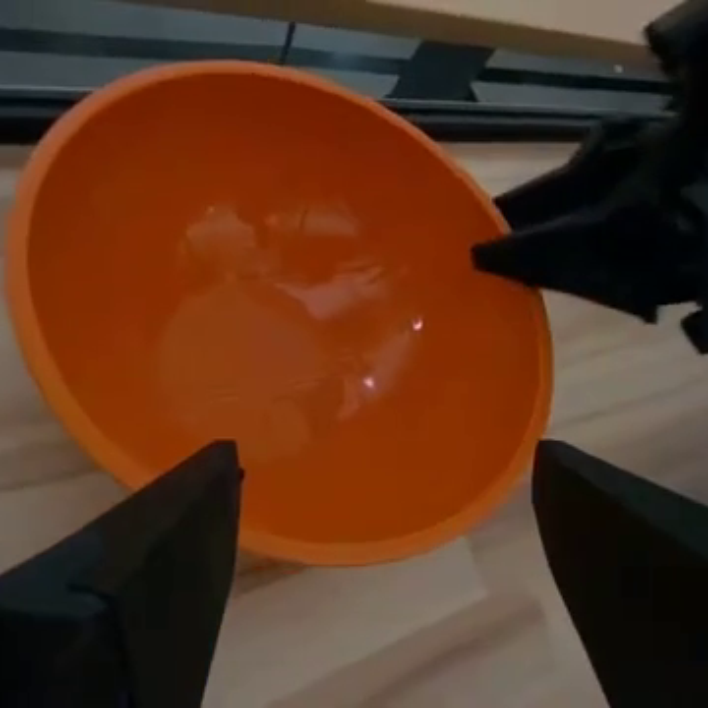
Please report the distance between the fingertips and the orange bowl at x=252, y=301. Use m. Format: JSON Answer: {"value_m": 0.222}
